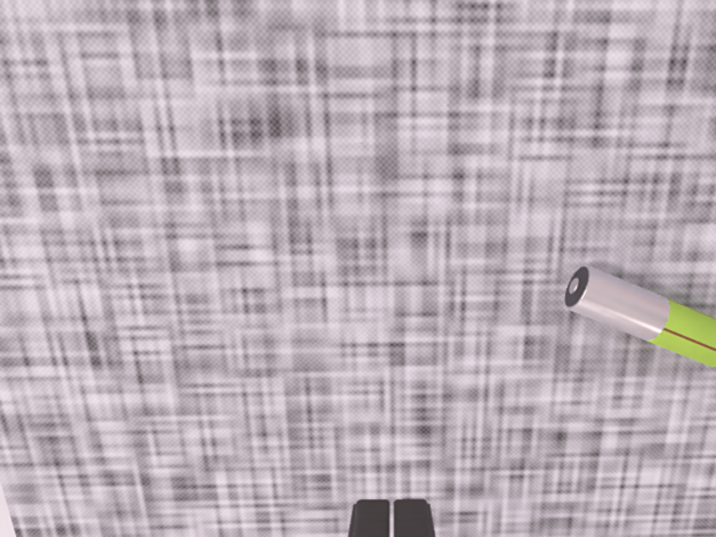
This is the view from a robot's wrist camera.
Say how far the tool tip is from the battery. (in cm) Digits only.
14.0
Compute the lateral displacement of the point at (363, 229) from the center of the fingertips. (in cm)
1.0 left
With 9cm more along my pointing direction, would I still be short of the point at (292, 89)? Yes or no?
yes
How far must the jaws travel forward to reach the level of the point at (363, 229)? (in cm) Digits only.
11.6
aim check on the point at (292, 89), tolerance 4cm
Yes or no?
no
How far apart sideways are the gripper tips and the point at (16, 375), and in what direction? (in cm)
15.2 left
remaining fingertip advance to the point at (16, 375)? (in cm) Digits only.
12.0
